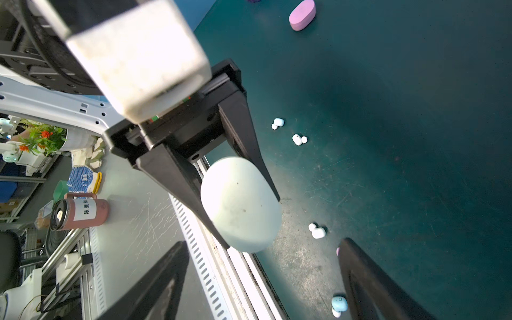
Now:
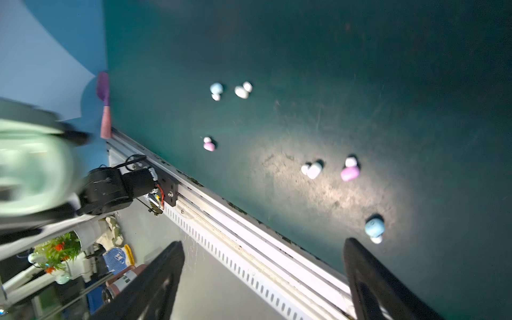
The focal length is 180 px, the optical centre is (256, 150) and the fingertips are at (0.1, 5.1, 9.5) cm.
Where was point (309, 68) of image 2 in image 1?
[356, 162]
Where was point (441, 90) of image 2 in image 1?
[432, 242]
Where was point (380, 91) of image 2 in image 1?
[394, 214]
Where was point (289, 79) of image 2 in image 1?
[337, 158]
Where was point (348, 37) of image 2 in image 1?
[394, 164]
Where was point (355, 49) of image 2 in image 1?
[393, 175]
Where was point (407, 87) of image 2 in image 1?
[413, 224]
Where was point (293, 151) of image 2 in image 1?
[309, 207]
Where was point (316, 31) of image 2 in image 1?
[374, 144]
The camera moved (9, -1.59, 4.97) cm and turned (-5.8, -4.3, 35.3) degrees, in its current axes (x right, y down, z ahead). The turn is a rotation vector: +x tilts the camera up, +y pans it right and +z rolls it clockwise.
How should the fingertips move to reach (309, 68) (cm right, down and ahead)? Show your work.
In image 1: (356, 162)
Lens distortion: small
With the camera's turn undone = (356, 162) rotated by (5.8, 4.3, -35.3) degrees = (357, 77)
Disparity in x = 357 - 309 = 48 px
Pixels from centre = 357 - 256 = 101 px
Depth = (focal length * move right - pixels from centre * move ahead) / disparity = (180 * 9 - 101 * 4.97) / 48 = (1620 - 501.97) / 48 = 1118.03 / 48 = 23.3 cm
Right of the camera: about 6.9 cm
Down from the camera: about -9.9 cm
From the fingertips = (right, down, depth) - fingertips = (6.9, -9.9, 23.3) - (0.1, 5.1, 9.5) = (6.8, -15.0, 13.8) cm
Would closing now pinch that exact spot? no
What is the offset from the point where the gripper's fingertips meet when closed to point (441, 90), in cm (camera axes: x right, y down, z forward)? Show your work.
In image 1: (432, 242)
Lens distortion: small, but non-square pixels can throw off triangulation
Depth: about 17.0 cm
Right of the camera: about 17.6 cm
Down from the camera: about -5.3 cm
From the fingertips = (right, down, depth) - fingertips = (17.6, -5.3, 17.0) - (0.1, 5.1, 9.5) = (17.5, -10.4, 7.5) cm
Would closing now pinch that exact spot? no
